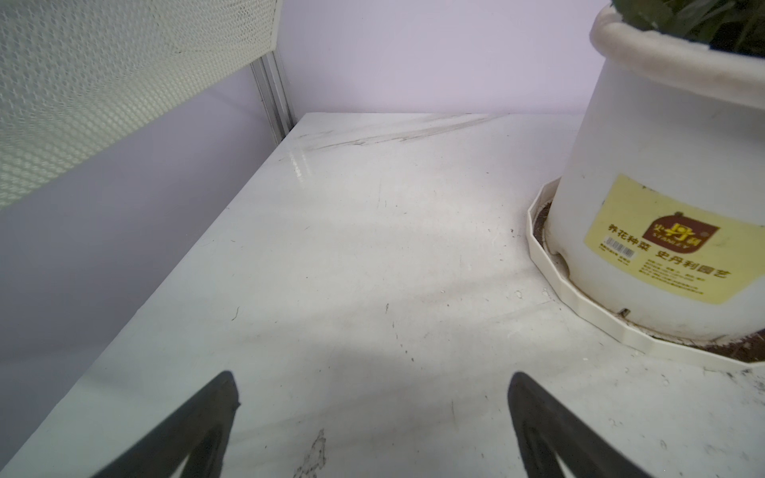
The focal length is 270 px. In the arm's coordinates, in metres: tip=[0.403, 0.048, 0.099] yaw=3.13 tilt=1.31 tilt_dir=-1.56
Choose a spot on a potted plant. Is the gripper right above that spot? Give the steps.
Potted plant: at (654, 223)
Spot straight below the gripper: (387, 449)
Gap right in the picture ~ 0.140 m
Gap up in the picture ~ 0.064 m
Picture right, in the arm's axes = (cos(yaw), sin(yaw)) = (cos(3.13), sin(3.13)) = (-1.000, 0.012)
Picture up, in the arm's axes = (-sin(yaw), cos(yaw)) = (-0.012, -1.000)
Move = gap right * picture right + gap up * picture up = 0.140 * (-1.000, 0.012) + 0.064 * (-0.012, -1.000) = (-0.141, -0.062) m
New position = tip + move = (0.403, 0.048) + (-0.141, -0.062) = (0.262, -0.014) m
Length of the move = sqrt((-0.141)**2 + (-0.062)**2) = 0.154 m
Lined up (within 0.02 m)? 0.154 >= 0.02, so no
